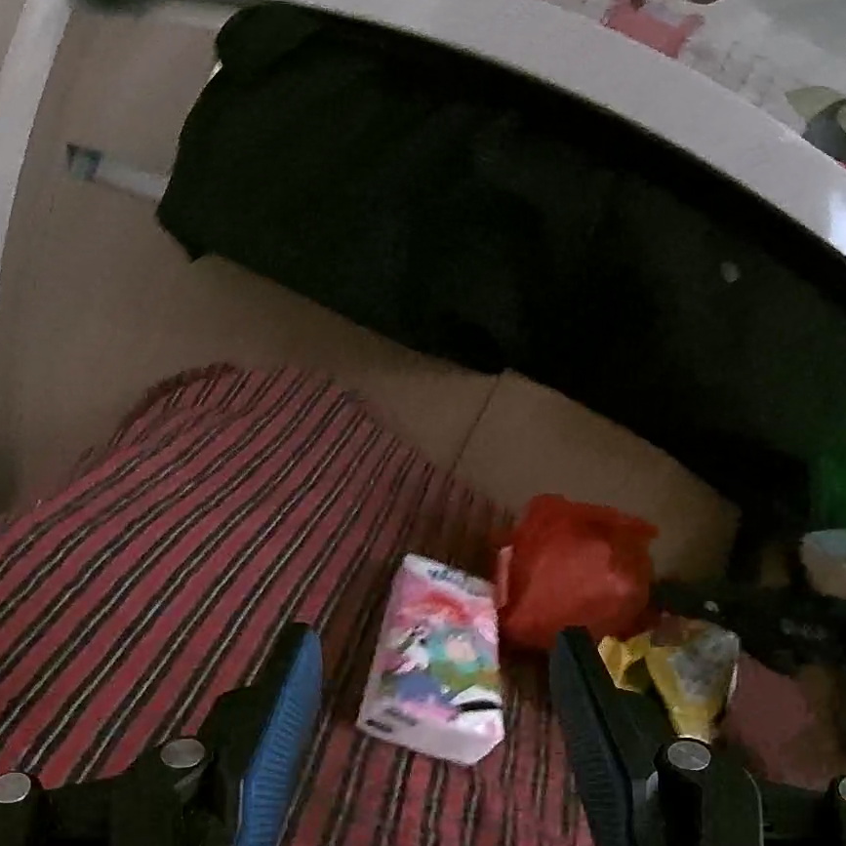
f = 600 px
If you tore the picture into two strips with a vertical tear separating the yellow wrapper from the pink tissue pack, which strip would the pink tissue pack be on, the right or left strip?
Left.
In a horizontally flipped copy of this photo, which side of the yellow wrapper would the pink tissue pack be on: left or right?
Right.
